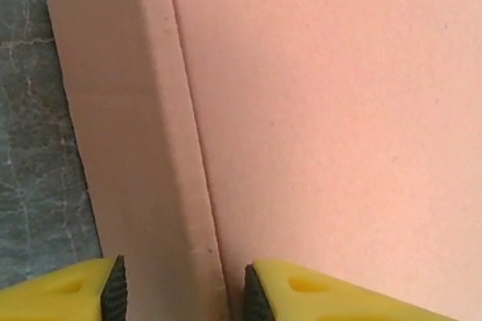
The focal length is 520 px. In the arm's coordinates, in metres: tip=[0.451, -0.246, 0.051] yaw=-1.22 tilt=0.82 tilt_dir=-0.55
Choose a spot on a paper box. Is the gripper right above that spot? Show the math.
Paper box: pixel (330, 106)
Spot straight below the gripper: (185, 283)
Error right in the image ≈ 0.033 m
Error up in the image ≈ 0.032 m
Image right, in the arm's axes = (cos(yaw), sin(yaw)) = (cos(-1.22), sin(-1.22)) = (0.344, -0.939)
Image up, in the arm's axes = (-sin(yaw), cos(yaw)) = (0.939, 0.344)
Move = error right × image right + error up × image up = 0.033 × (0.344, -0.939) + 0.032 × (0.939, 0.344) = (0.041, -0.020) m
Target = tip + move = (0.451, -0.246) + (0.041, -0.020) = (0.492, -0.266) m
Distance to move = √(0.041² + (-0.020)²) = 0.046 m
Lined up (within 0.02 m)? 0.046 ≥ 0.02, so no
